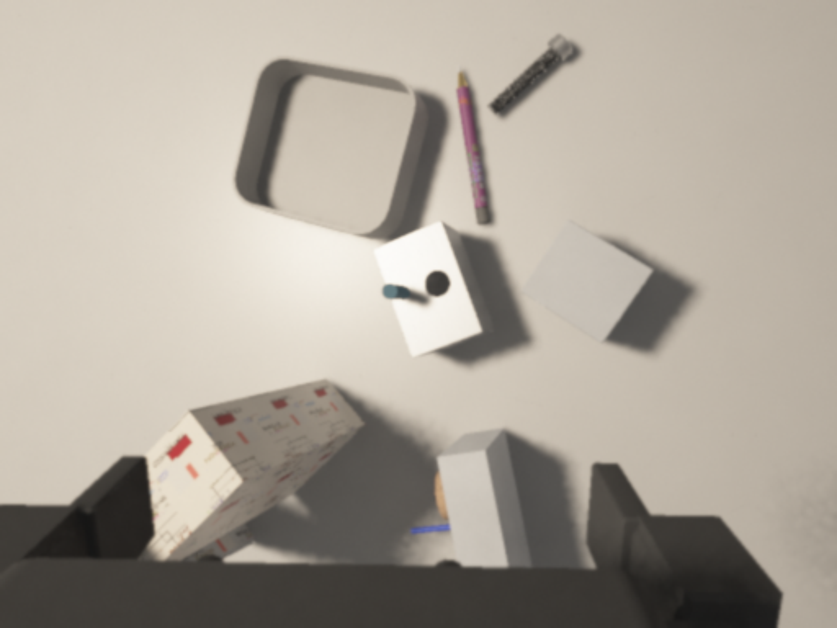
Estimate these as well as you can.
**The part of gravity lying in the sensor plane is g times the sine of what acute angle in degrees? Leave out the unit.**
17

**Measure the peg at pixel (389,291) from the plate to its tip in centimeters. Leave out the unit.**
3.2

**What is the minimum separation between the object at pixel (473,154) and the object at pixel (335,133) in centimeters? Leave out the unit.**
2.8

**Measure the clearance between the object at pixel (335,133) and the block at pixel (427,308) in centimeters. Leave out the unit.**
2.0

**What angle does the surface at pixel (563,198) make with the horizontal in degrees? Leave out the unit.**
0

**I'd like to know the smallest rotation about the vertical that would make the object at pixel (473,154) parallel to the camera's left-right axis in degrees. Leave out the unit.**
81

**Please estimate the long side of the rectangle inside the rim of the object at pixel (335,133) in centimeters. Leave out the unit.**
14.2

